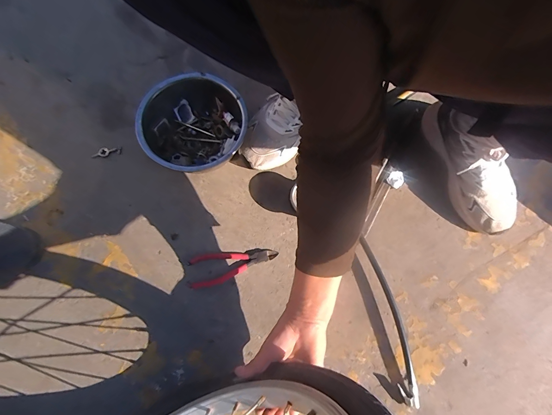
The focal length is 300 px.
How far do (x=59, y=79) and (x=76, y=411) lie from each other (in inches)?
24.84

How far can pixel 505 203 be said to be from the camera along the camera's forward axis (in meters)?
0.518

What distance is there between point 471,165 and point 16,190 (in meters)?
0.799

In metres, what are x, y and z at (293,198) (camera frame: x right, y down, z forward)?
(0.031, -0.016, 0.527)

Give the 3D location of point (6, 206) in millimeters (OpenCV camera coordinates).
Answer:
(-482, -1, 544)

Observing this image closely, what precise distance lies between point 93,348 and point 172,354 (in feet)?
0.415

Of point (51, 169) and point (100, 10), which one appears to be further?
point (100, 10)

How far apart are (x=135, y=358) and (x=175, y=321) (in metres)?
0.079

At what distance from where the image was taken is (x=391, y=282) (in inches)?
20.54

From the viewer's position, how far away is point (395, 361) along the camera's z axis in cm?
48.6

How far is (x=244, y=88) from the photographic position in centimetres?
62.6

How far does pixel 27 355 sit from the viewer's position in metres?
0.477

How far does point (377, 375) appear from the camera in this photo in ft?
1.579

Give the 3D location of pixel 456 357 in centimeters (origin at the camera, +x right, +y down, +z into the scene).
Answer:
(28.9, 23.9, 48.6)

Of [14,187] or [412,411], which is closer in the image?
[412,411]

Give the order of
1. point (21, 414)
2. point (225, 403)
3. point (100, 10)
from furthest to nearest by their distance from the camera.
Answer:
point (100, 10) → point (21, 414) → point (225, 403)

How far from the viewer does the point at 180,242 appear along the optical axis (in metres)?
0.538

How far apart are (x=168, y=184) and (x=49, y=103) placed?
308mm

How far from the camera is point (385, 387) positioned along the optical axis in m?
0.476

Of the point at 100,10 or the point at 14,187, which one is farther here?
the point at 100,10

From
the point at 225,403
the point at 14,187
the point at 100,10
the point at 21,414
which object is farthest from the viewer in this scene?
the point at 100,10

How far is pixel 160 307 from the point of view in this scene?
50.5 cm

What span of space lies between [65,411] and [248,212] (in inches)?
16.21
